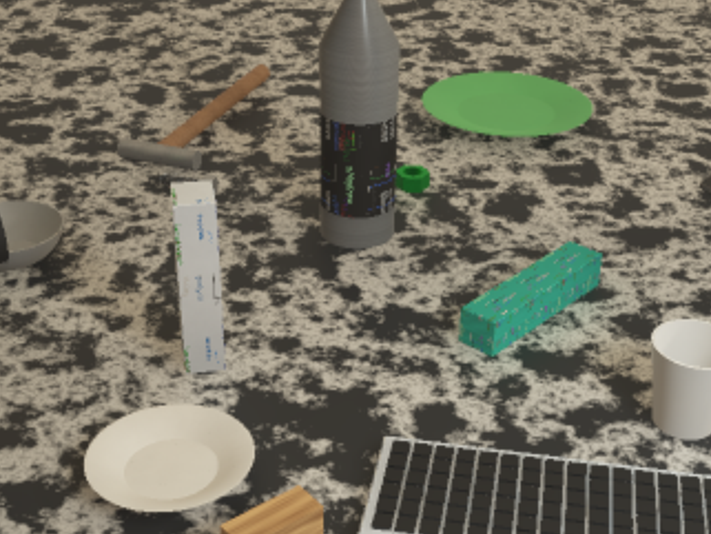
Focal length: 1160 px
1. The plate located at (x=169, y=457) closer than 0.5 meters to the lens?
no
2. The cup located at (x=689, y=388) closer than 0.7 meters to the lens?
no
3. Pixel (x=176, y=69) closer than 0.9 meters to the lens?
no
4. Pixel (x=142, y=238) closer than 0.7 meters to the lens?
no
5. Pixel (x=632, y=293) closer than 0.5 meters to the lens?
no
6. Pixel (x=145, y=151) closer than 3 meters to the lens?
yes
